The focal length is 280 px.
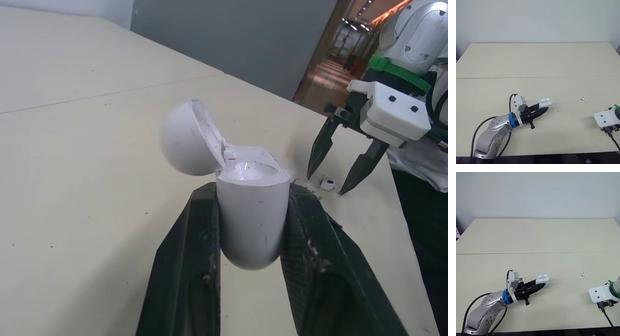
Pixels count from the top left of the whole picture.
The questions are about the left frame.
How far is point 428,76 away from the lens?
0.244 m

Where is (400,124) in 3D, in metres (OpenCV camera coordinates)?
(0.130, -0.032, 0.203)

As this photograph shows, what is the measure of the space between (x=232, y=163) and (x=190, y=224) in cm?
2.2

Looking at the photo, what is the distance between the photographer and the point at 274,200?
0.071 m

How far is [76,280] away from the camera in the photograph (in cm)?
13.8

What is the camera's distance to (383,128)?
0.211 metres

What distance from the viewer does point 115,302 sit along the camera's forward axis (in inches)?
5.42

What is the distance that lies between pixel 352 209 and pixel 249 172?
0.821 ft

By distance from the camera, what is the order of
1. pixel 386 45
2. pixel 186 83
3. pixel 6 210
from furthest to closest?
pixel 186 83
pixel 386 45
pixel 6 210

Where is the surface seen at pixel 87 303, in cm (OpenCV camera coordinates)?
(-6.7, 6.6, 13.3)

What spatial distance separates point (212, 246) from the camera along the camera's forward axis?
0.062 m

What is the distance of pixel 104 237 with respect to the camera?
0.164 metres

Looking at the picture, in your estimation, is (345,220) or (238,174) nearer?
(238,174)

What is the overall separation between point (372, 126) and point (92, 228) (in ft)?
0.709

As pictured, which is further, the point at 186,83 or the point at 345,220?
the point at 186,83

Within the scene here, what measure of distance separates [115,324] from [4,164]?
5.42 inches

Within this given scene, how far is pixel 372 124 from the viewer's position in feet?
0.711
